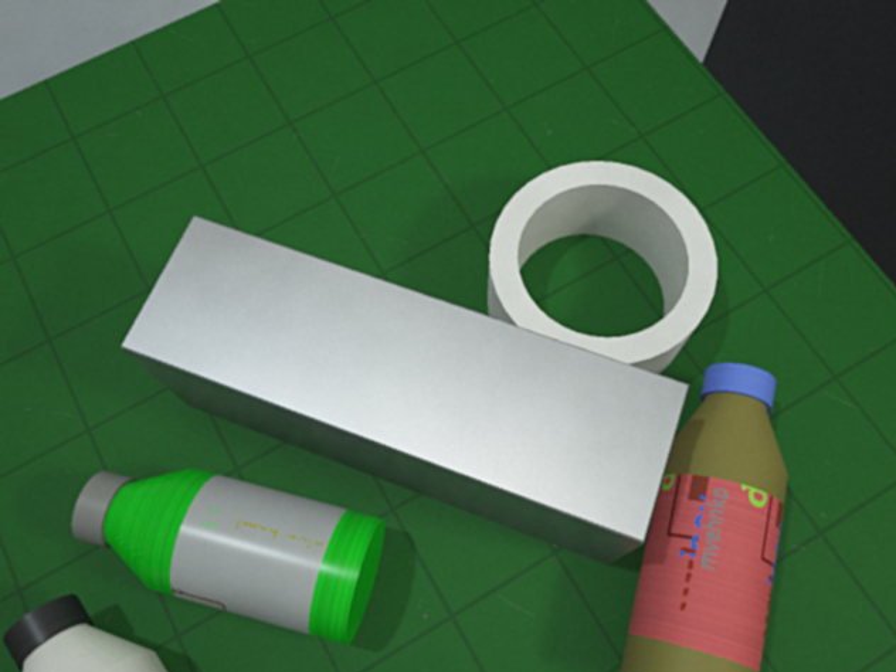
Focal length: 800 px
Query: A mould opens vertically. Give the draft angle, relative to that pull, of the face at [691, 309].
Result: Around 90°.
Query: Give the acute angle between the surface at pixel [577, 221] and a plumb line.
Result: Around 0°.
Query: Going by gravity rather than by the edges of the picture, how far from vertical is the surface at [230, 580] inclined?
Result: Around 56°.
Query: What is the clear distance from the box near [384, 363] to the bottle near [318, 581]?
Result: Around 2 centimeters.
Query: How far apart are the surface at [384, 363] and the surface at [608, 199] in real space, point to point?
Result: Around 15 centimeters.
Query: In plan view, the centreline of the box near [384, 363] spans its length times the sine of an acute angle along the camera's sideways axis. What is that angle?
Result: Around 66°.
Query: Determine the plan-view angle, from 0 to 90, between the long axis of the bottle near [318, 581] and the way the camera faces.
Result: Around 72°.
